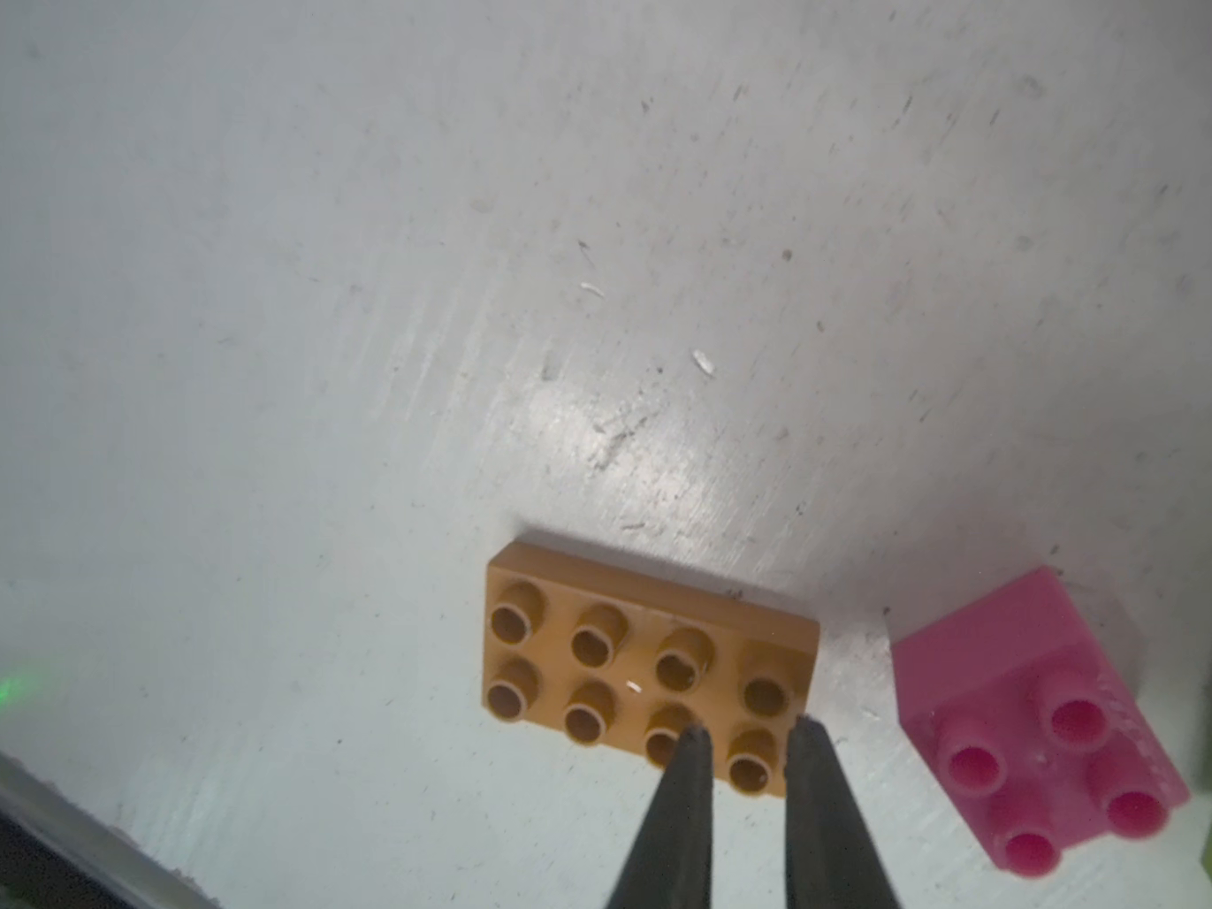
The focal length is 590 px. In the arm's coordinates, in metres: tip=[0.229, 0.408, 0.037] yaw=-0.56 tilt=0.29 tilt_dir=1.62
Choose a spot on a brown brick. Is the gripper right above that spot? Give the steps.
Brown brick: pixel (646, 664)
Spot straight below the gripper: (729, 683)
Offset right in the image ≈ -0.016 m
Offset up in the image ≈ 0.001 m
Image right, in the arm's axes = (cos(yaw), sin(yaw)) = (cos(-0.56), sin(-0.56)) = (0.847, -0.531)
Image up, in the arm's axes = (-sin(yaw), cos(yaw)) = (0.531, 0.847)
Move = offset right × image right + offset up × image up = -0.016 × (0.847, -0.531) + 0.001 × (0.531, 0.847) = (-0.013, 0.009) m
Goal = tip + move = (0.229, 0.408) + (-0.013, 0.009) = (0.216, 0.417) m
Distance to move = √((-0.013)² + 0.009²) = 0.016 m
Lined up (within 0.02 m)? 0.016 < 0.02, so yes
